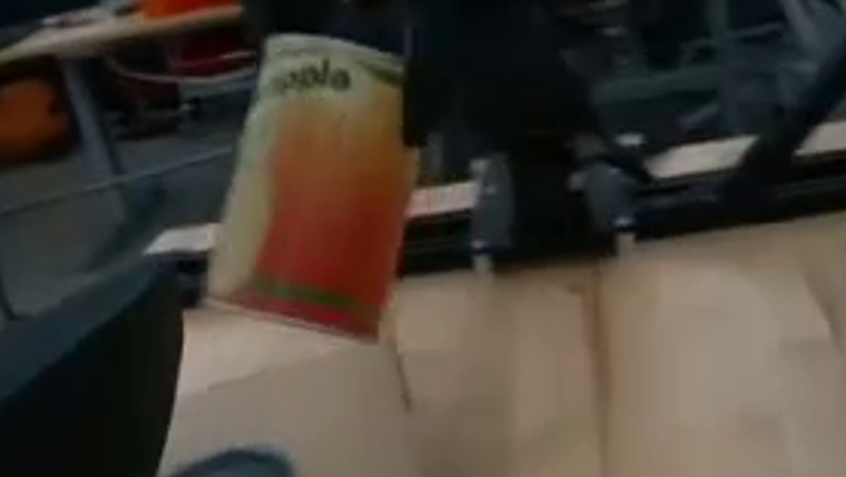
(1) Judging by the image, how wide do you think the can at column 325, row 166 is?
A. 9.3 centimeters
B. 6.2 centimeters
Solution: B
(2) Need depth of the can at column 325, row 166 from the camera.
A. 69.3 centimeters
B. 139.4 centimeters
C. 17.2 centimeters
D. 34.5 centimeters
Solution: D
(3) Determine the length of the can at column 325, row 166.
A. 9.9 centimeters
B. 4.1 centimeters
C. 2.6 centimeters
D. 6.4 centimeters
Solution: A
